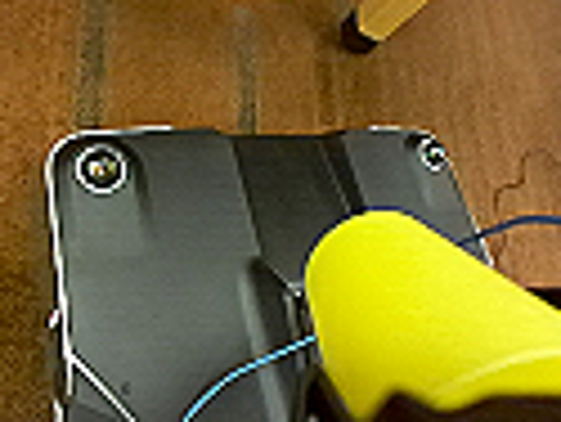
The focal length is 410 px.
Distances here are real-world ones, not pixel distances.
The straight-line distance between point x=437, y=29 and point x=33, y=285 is 132.9 cm.
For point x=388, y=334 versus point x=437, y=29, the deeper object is point x=437, y=29.
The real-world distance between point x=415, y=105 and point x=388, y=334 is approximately 116.6 cm.
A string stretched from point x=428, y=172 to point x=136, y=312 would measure 50.8 cm.
